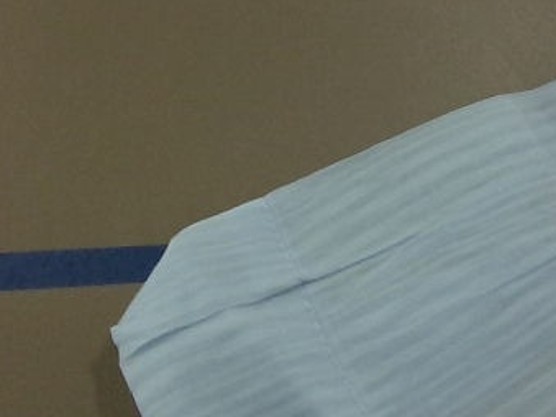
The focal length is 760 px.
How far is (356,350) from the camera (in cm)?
18.6

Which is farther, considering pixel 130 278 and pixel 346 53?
pixel 346 53

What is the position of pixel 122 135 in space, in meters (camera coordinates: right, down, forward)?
(-0.043, -0.020, 0.207)

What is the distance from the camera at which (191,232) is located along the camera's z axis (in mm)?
196

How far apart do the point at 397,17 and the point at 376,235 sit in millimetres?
76

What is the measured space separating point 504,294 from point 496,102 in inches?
2.34

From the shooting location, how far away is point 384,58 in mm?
228

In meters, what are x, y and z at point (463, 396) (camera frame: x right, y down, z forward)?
(0.044, 0.044, 0.183)

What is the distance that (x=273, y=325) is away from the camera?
18.6 centimetres

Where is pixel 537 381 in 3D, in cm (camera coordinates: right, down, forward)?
(6.2, 4.2, 18.6)

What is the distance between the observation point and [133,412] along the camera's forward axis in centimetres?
17.6

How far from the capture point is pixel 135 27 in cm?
22.3

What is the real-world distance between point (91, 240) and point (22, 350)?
0.031m

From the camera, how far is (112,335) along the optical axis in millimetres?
183

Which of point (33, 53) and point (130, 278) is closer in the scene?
point (130, 278)

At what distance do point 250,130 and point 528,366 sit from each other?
0.310 feet

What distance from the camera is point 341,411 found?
0.179 m

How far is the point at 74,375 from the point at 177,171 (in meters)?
0.058

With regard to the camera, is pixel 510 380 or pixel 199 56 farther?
pixel 199 56

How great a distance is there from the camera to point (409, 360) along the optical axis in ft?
0.609

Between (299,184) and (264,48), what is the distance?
46 mm
